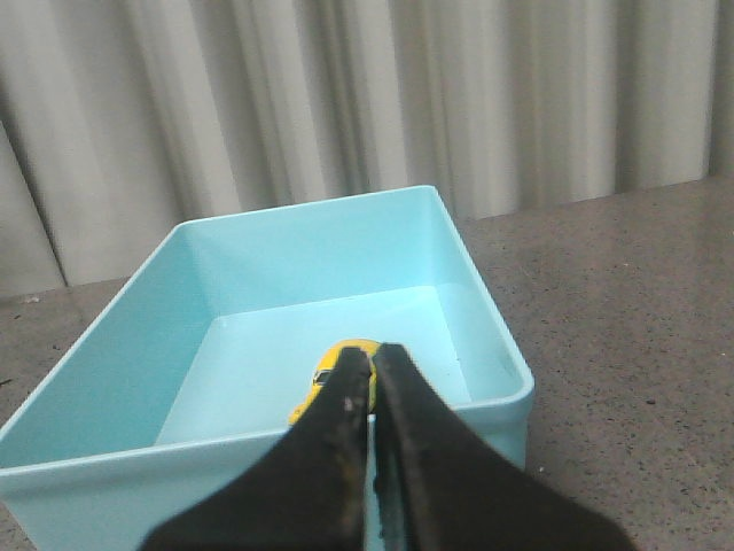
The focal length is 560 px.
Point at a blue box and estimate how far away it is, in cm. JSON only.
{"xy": [321, 258], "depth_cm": 52.5}
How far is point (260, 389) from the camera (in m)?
0.423
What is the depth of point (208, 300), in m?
0.530
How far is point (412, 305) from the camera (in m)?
0.513
